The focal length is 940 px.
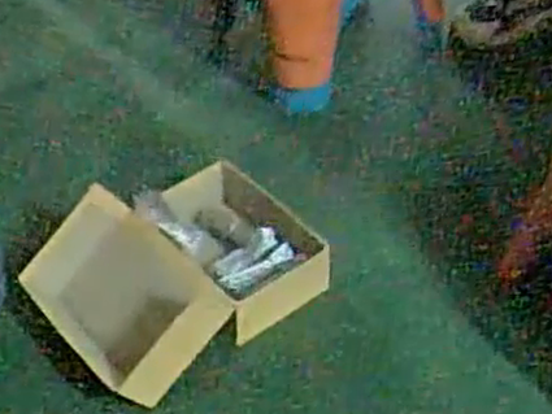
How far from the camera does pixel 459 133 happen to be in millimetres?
1059

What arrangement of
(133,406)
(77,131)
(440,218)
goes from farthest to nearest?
(77,131) → (440,218) → (133,406)

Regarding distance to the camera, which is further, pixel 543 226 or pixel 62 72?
pixel 62 72

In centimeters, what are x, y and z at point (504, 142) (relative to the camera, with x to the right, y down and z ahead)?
(24.7, -7.0, 101.4)

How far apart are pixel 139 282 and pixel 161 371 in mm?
111

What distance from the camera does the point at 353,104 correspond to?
121.6 centimetres

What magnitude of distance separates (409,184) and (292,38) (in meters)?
0.284

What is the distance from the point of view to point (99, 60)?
1.387 metres

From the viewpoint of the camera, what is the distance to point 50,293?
0.996m

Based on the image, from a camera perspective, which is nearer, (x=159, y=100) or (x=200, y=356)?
(x=200, y=356)

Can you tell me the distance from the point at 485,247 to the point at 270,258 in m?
0.235

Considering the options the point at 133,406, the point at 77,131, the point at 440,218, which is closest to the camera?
the point at 133,406

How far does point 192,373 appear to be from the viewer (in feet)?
3.121

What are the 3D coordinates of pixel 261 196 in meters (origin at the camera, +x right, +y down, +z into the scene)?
(-0.017, -0.012, 1.112)

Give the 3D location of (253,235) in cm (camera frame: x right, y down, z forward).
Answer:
(-2.6, 3.3, 108.0)

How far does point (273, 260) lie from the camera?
1051 millimetres

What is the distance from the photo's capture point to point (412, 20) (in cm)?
132.8

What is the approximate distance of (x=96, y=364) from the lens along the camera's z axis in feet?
3.126

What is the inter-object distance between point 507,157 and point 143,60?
0.612m

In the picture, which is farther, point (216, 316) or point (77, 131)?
point (77, 131)

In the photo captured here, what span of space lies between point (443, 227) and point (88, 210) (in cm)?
39.4

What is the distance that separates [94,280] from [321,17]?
0.477 meters

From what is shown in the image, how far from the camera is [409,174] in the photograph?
1089mm
